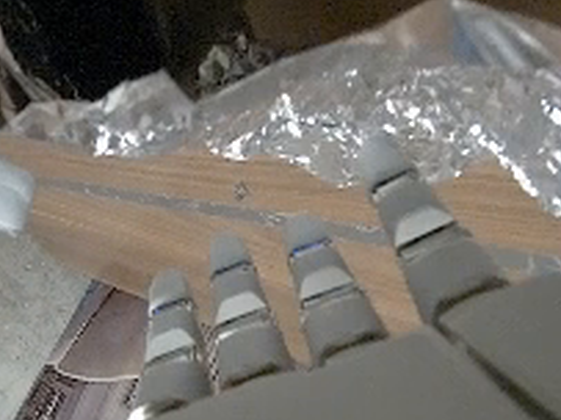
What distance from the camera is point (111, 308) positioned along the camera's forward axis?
906 mm

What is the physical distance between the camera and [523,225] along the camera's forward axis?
0.312 metres

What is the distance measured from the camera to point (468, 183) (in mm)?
307

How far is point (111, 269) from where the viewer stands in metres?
0.837

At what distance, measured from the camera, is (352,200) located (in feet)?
1.216

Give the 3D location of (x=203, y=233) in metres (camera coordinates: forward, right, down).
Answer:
(0.540, -0.072, 0.020)

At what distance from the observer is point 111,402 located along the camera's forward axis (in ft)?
2.655

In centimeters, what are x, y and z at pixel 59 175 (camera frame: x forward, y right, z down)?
(62.9, -23.9, -3.4)

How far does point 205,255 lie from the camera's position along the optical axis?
58.4 centimetres

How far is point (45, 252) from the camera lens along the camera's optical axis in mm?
960

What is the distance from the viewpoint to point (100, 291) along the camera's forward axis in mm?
940
